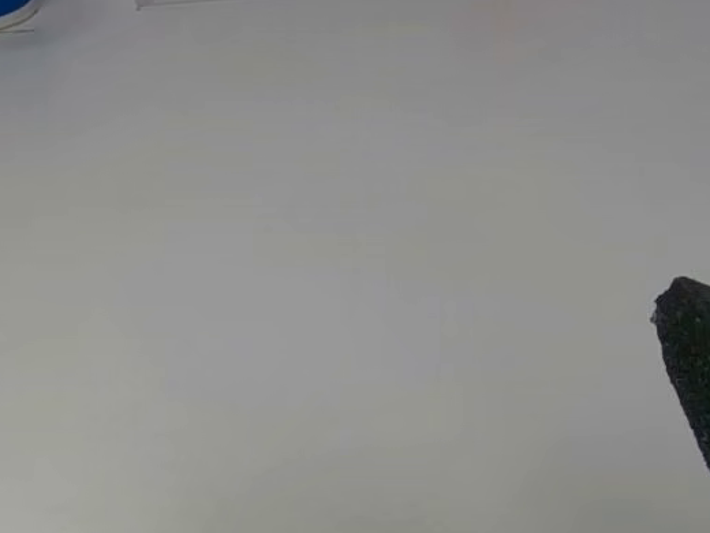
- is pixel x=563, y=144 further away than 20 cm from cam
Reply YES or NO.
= YES
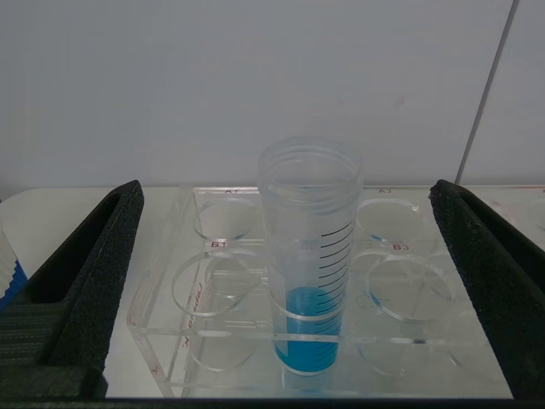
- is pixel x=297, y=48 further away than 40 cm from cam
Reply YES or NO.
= NO
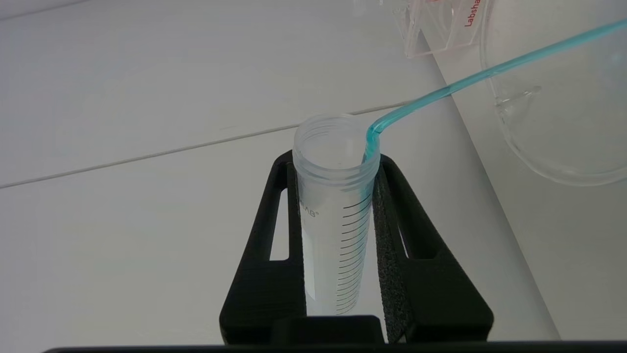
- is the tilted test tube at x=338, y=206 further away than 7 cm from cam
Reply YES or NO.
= YES
